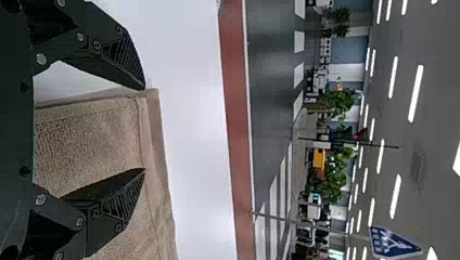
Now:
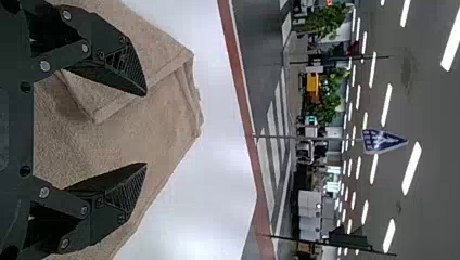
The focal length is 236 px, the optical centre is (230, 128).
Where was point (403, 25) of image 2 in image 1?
[410, 120]
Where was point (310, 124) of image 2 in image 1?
[314, 202]
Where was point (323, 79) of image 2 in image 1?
[330, 155]
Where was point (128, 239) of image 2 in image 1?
out of view
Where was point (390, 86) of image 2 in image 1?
[399, 176]
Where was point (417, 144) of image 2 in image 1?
[431, 251]
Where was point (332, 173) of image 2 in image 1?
[334, 258]
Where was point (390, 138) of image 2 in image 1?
[401, 242]
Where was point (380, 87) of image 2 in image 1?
[388, 175]
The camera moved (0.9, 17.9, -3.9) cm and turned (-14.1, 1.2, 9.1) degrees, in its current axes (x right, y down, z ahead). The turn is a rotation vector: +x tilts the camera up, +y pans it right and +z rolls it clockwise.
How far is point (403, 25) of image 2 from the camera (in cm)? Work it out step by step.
Match in image 1: (410, 120)
Lens distortion: small
Corrected for the turn = (410, 120) rotated by (14.1, -1.2, -9.1) degrees = (404, 31)
Disparity in y = 31 - 25 = 6 px, too small to triangulate
Depth ≈ 509.9 cm
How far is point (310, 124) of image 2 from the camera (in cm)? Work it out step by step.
Match in image 1: (314, 202)
Lens distortion: small
Corrected for the turn = (314, 202) rotated by (14.1, -1.2, -9.1) degrees = (311, 129)
Disparity in y = 129 - 124 = 5 px, too small to triangulate
Depth ≈ 795.4 cm
